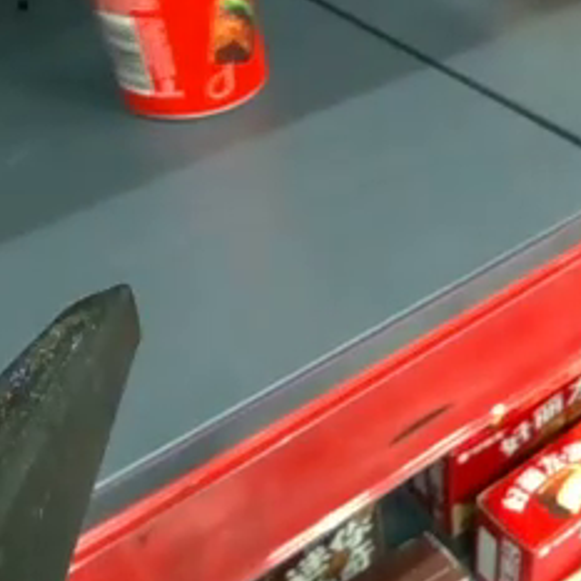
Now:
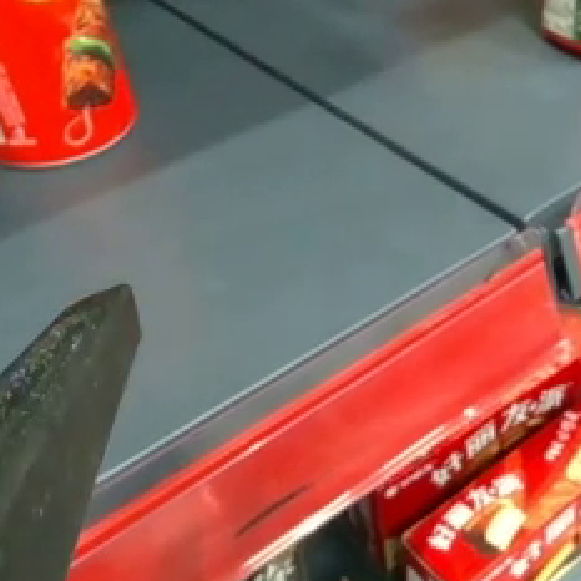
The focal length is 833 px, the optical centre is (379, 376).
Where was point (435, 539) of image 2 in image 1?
[509, 501]
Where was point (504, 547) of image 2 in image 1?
[576, 510]
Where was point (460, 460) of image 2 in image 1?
[528, 429]
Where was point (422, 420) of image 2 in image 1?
[551, 351]
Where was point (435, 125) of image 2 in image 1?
[549, 87]
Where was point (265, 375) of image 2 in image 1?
[416, 300]
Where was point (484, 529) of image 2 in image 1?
[557, 493]
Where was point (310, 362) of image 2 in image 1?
[457, 290]
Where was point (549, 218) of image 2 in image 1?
out of view
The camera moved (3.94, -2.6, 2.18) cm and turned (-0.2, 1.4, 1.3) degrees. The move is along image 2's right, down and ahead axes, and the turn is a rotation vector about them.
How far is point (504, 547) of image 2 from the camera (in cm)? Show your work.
Same point in image 1: (576, 510)
Lens distortion: small
Without the rotation = (576, 510) rotated by (0.2, -1.4, -1.3) degrees = (557, 502)
Parallax in x = 557 - 504 = 53 px
Pixels from centre = 557 - 379 = 178 px
Depth = (focal length * move right - pixels from centre * move ahead) / parallax = (833 * 3.94 - 178 * 2.18) / 53 = (3282.02 - 388.04) / 53 = 2893.98 / 53 = 54.6 cm
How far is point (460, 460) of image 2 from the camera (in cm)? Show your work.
Same point in image 1: (528, 429)
Lens distortion: small
Without the rotation = (528, 429) rotated by (0.2, -1.4, -1.3) degrees = (508, 423)
Parallax in x = 508 - 460 = 48 px
Pixels from centre = 508 - 379 = 129 px
Depth = (focal length * move right - pixels from centre * move ahead) / parallax = (833 * 3.94 - 129 * 2.18) / 48 = (3282.02 - 281.22) / 48 = 3000.8 / 48 = 62.5 cm
